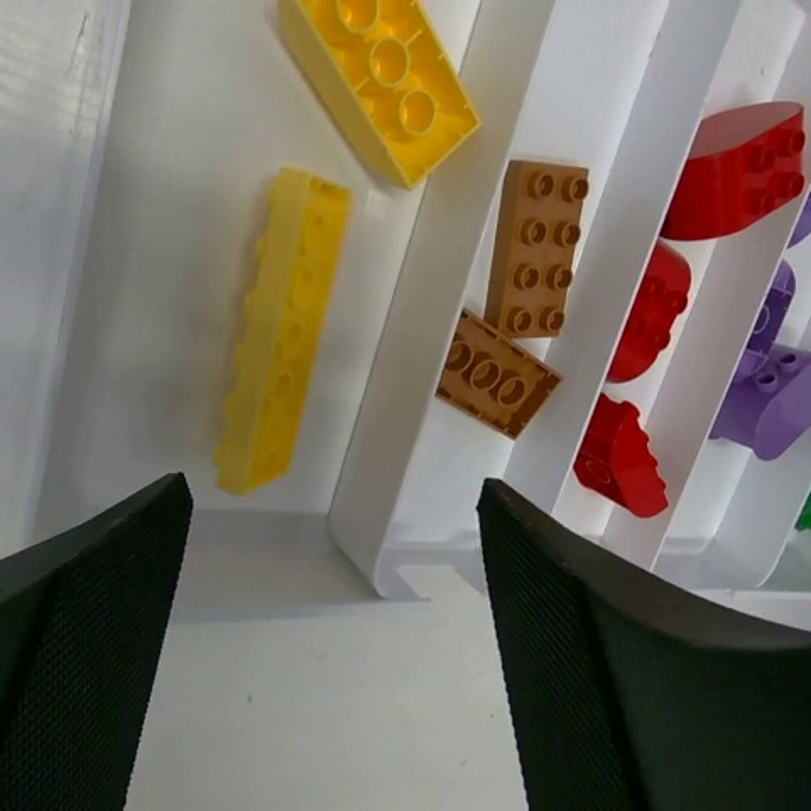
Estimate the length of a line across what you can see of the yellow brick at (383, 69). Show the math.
Real span ≈ 3.6 cm
Opposite edges: (325, 106), (437, 36)
Span in pixels = √((437 − 325)² + (106 − 36)²) = 132 px
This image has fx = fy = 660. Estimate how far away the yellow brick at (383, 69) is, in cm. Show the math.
Distance = focal length × real span / span in pixels = 660 × 3.6 / 132 = 18.0 cm
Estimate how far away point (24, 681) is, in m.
0.078
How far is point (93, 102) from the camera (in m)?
0.168
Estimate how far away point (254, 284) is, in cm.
20.5
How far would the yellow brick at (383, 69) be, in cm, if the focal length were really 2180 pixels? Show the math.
Distance = focal length × real span / span in pixels = 2180 × 3.6 / 132 = 59.5 cm
